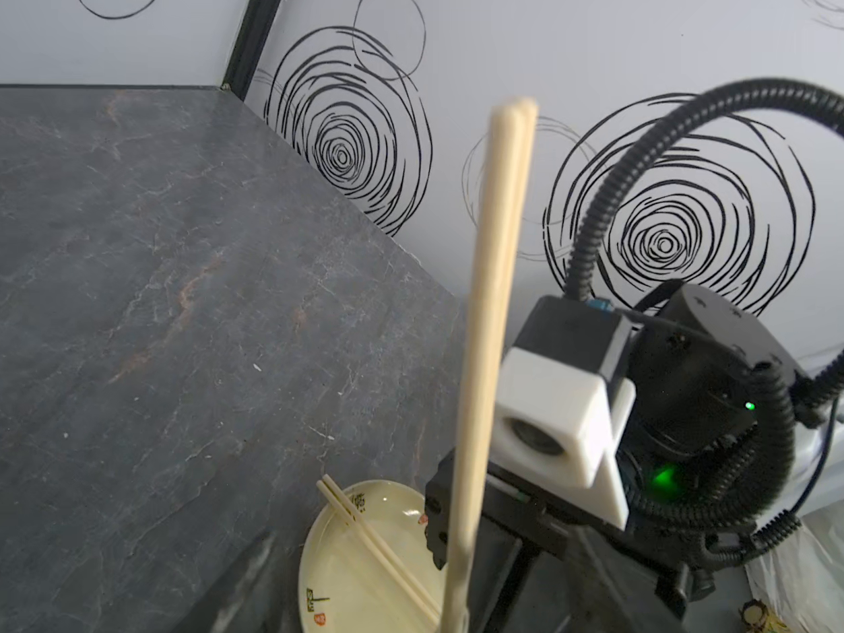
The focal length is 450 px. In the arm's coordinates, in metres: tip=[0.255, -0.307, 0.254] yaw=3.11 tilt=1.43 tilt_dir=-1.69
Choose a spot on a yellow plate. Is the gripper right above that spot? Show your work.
Yellow plate: at (367, 632)
Going straight down, the gripper lands at: (424, 544)
Gap right in the image ≈ 0.111 m (measured parallel to the ground, though from here the point appears left of the landing spot)
Gap up in the image ≈ 0.074 m (measured parallel to the ground, though from here the point appears below the landing spot)
Image right, in the arm's axes = (cos(yaw), sin(yaw)) = (cos(3.11), sin(3.11)) = (-1.000, 0.032)
Image up, in the arm's axes = (-sin(yaw), cos(yaw)) = (-0.032, -1.000)
Move = gap right × image right + gap up × image up = 0.111 × (-1.000, 0.032) + 0.074 × (-0.032, -1.000) = (-0.113, -0.070) m
New position = tip + move = (0.255, -0.307) + (-0.113, -0.070) = (0.142, -0.377) m
Length of the move = √((-0.113)² + (-0.070)²) = 0.133 m
Lined up (within 0.02 m)? 0.133 ≥ 0.02, so no
